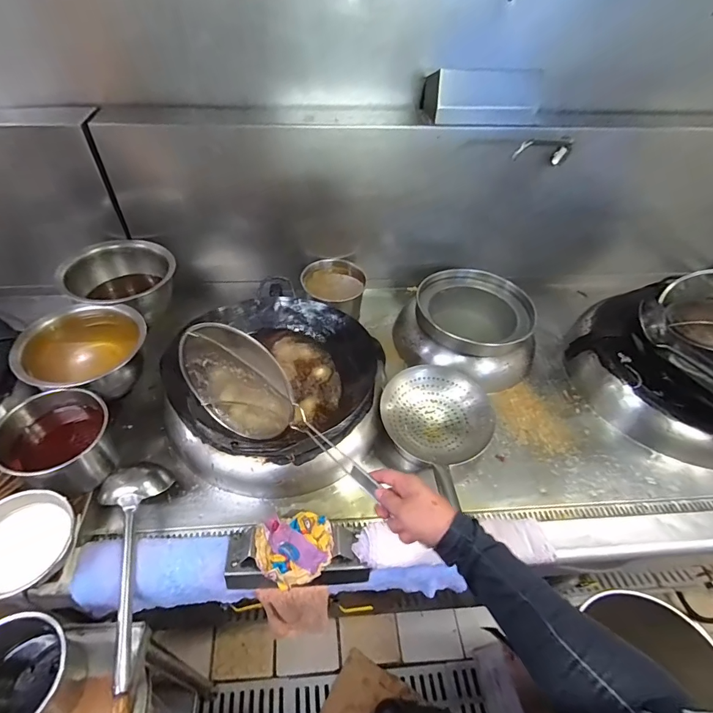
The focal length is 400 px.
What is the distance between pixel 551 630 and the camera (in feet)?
1.25

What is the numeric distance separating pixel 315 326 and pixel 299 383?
6.79 inches

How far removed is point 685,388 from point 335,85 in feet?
3.73

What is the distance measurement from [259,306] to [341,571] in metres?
0.63

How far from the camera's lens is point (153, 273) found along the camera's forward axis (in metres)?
1.12

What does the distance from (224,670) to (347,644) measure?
0.39 metres

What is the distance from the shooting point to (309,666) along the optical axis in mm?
1201

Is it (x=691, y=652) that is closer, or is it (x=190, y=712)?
(x=691, y=652)

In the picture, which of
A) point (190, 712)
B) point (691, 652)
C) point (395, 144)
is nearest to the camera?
point (691, 652)

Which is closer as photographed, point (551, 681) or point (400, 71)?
point (551, 681)

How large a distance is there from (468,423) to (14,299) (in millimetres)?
1428

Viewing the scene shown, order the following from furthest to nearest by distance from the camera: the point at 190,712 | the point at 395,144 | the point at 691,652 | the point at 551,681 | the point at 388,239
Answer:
1. the point at 388,239
2. the point at 395,144
3. the point at 190,712
4. the point at 691,652
5. the point at 551,681

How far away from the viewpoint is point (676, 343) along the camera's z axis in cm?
106.9

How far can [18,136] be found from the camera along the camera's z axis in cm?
99.0

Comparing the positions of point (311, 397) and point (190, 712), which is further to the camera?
point (190, 712)

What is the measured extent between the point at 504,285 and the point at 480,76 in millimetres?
551

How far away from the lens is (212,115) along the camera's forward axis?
3.692 ft

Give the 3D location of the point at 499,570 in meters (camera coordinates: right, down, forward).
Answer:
(0.149, 0.225, 0.414)

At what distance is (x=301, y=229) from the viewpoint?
1280 mm

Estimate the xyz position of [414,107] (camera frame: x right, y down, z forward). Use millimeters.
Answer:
(154, -674, 1129)

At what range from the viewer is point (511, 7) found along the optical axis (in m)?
1.03

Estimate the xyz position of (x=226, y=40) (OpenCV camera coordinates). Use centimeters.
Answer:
(-32.8, -78.5, 101.2)

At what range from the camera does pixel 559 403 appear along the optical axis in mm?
1087
